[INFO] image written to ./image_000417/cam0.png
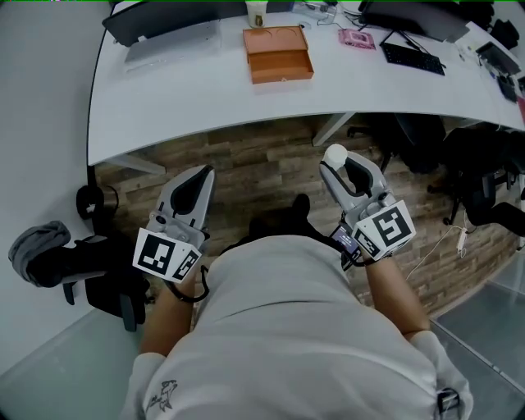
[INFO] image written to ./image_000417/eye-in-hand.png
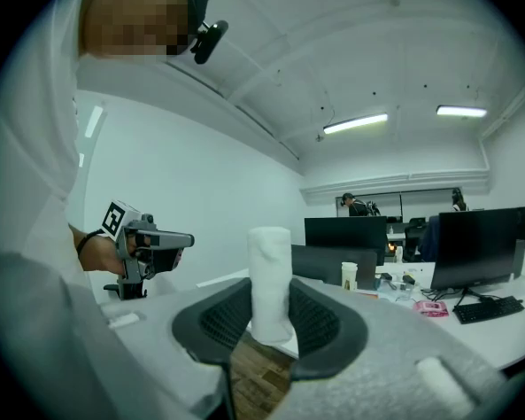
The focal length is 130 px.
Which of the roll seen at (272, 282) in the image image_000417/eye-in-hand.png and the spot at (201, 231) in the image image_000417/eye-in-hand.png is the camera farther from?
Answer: The spot at (201, 231) in the image image_000417/eye-in-hand.png
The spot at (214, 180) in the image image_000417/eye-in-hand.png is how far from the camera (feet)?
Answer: 6 feet
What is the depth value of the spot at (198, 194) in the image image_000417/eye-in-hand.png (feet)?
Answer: 5 feet
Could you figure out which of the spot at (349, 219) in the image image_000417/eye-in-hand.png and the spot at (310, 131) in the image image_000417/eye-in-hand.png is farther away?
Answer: The spot at (310, 131) in the image image_000417/eye-in-hand.png
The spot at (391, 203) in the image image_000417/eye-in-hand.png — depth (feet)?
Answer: 9 feet
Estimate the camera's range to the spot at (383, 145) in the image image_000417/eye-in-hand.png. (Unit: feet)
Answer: 8 feet
